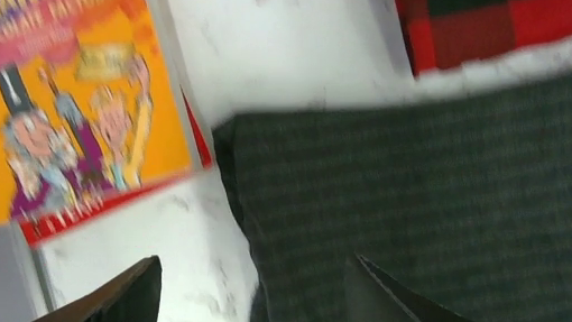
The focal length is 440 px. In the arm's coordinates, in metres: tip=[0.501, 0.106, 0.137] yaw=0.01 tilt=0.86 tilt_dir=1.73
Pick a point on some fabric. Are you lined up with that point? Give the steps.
Fabric: pixel (472, 198)
Where the gripper would land if it went straight down: (284, 238)
Gap right in the picture: about 0.105 m
Gap up in the picture: about 0.023 m
Picture right, in the arm's axes = (cos(yaw), sin(yaw)) = (cos(0.01), sin(0.01)) = (1.000, 0.010)
Picture up, in the arm's axes = (-sin(yaw), cos(yaw)) = (-0.010, 1.000)
Move = gap right * picture right + gap up * picture up = 0.105 * (1.000, 0.010) + 0.023 * (-0.010, 1.000) = (0.105, 0.024) m
Target = tip + move = (0.501, 0.106) + (0.105, 0.024) = (0.606, 0.130) m
Distance to move = sqrt(0.105^2 + 0.024^2) = 0.108 m
Lined up (within 0.02 m)? 0.108 >= 0.02, so no
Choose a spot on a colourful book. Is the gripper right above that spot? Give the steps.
Colourful book: pixel (74, 113)
Where the gripper would land if it went straight down: (284, 238)
Gap right in the picture: about -0.113 m
Gap up in the picture: about 0.070 m
Picture right, in the arm's axes = (cos(yaw), sin(yaw)) = (cos(0.01), sin(0.01)) = (1.000, 0.010)
Picture up, in the arm's axes = (-sin(yaw), cos(yaw)) = (-0.010, 1.000)
Move = gap right * picture right + gap up * picture up = -0.113 * (1.000, 0.010) + 0.070 * (-0.010, 1.000) = (-0.114, 0.069) m
Target = tip + move = (0.501, 0.106) + (-0.114, 0.069) = (0.387, 0.175) m
Distance to move = sqrt((-0.114)^2 + 0.069^2) = 0.133 m
Lined up (within 0.02 m)? 0.133 >= 0.02, so no
